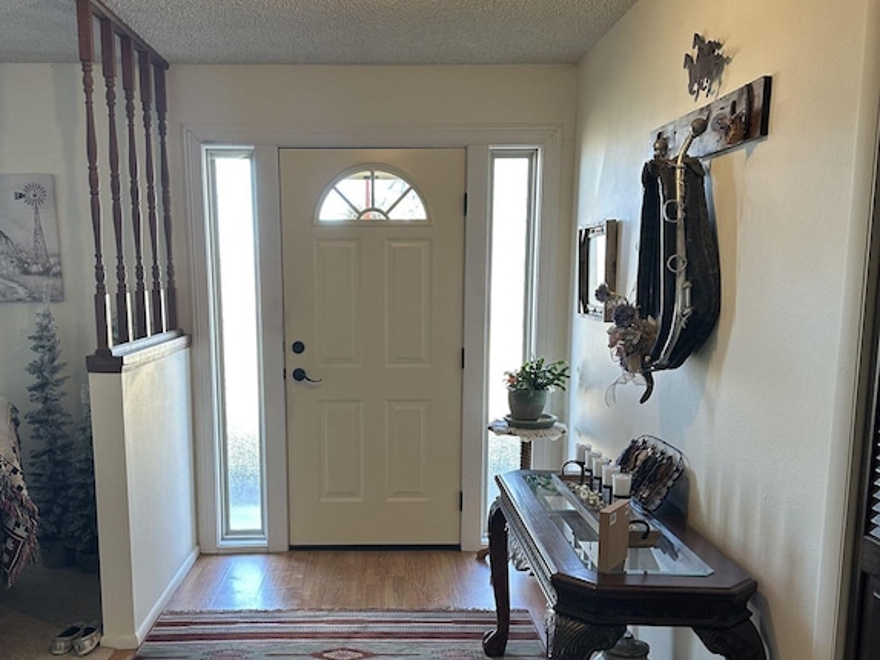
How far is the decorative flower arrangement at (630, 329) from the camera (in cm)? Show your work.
Edges: (605, 284), (628, 373)
Actual size ≈ 27.5 cm
Size in pixels = √((628 - 605)² + (373 - 284)²) = 92 px
Focal length ≈ 870 px
Distance = focal length · actual size / size in pixels = 870 · 27.5 / 92 = 260.1 cm
